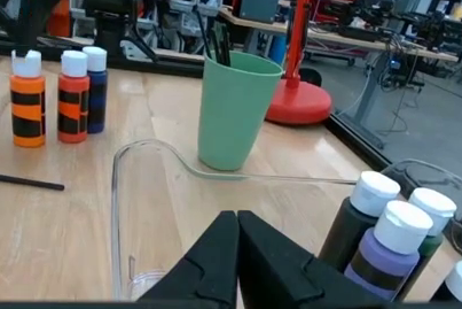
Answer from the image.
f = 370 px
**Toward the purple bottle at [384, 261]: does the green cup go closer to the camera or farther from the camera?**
Closer

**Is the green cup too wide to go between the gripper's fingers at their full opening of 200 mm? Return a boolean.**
False

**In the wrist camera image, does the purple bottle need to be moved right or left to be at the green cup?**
Left

